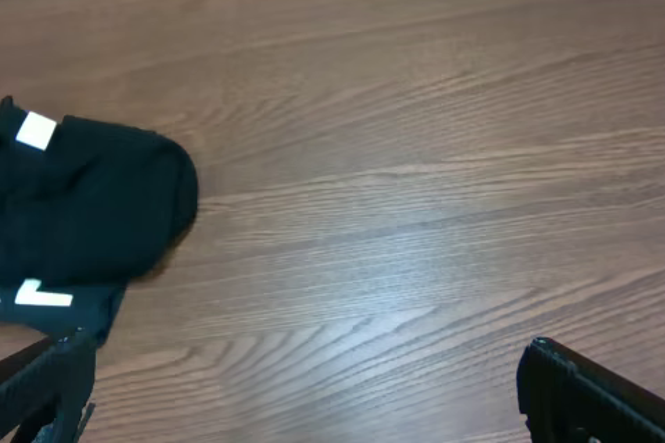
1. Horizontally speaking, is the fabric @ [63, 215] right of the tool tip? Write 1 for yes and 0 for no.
0
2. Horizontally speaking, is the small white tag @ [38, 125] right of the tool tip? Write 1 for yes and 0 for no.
0
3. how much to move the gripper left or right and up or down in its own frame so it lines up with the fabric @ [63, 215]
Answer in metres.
Left 0.243m and down 0.141m
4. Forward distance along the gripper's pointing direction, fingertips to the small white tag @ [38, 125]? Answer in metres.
Approx. 0.351m
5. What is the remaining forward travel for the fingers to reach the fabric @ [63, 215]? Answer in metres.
Approx. 0.315m
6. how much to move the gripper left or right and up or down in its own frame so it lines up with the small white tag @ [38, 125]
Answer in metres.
Left 0.266m and down 0.060m
